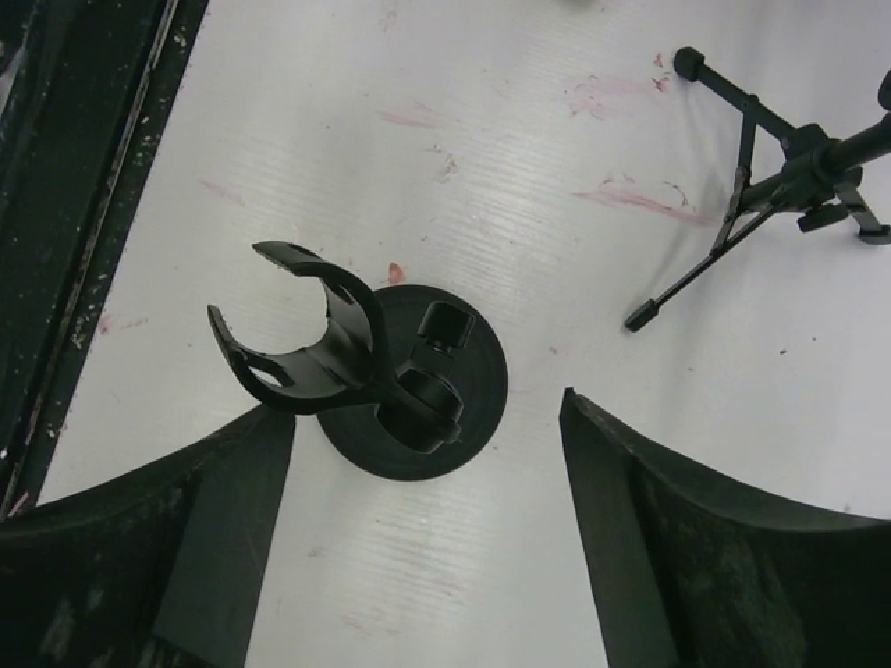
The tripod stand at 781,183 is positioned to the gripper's right.
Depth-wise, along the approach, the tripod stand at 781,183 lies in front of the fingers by 164mm.
